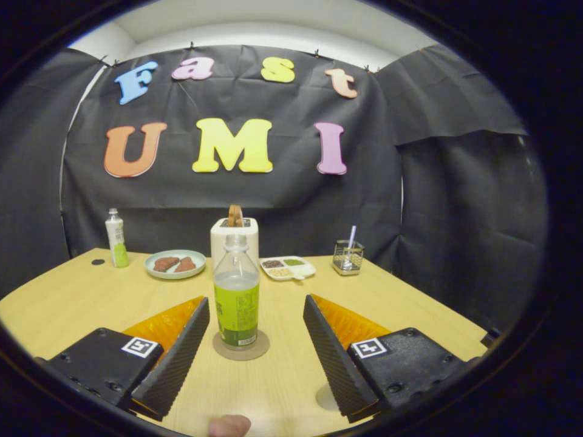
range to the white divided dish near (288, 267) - 56.2 centimeters
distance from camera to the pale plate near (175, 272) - 42.0 centimeters
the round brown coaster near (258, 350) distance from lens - 23.4 centimeters
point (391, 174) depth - 92.8 centimeters
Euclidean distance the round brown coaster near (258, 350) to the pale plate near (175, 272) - 32.2 centimeters
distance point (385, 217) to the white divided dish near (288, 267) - 65.9 centimeters
